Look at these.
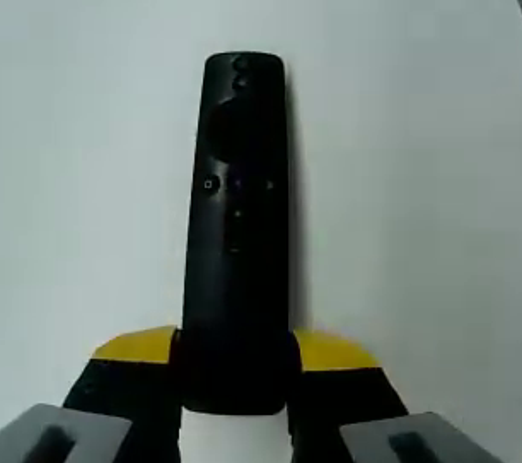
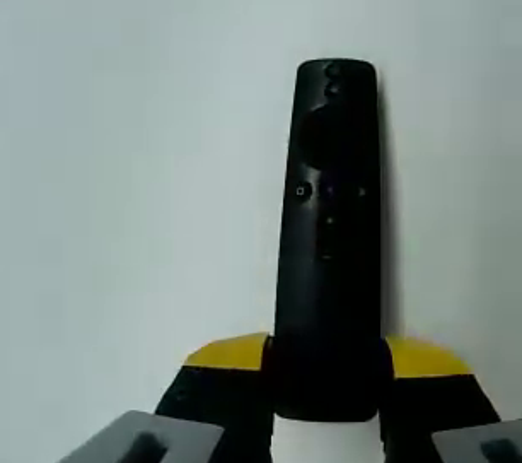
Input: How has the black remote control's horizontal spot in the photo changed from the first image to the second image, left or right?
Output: Right.
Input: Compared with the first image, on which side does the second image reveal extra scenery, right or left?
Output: Left.
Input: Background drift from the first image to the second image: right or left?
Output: Right.
